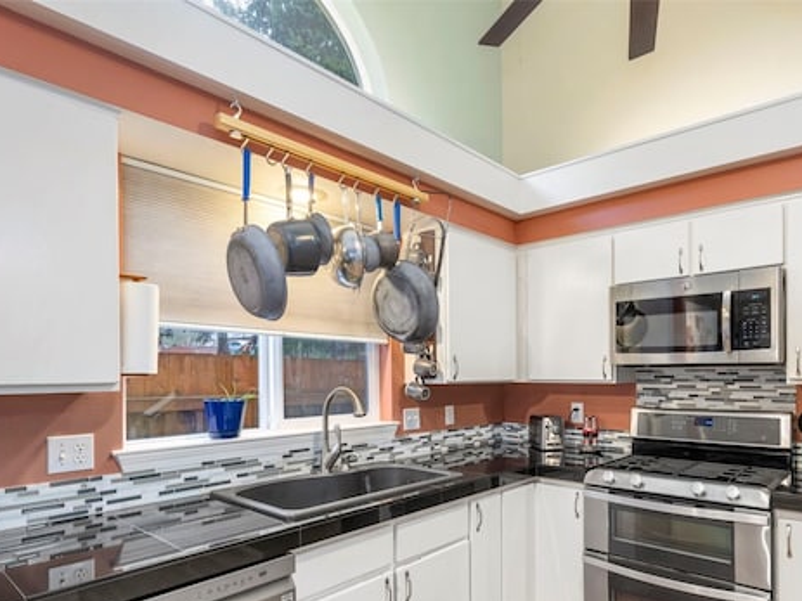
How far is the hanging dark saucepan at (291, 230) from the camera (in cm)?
164.0
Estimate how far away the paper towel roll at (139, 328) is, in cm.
152.5
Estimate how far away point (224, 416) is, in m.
1.966
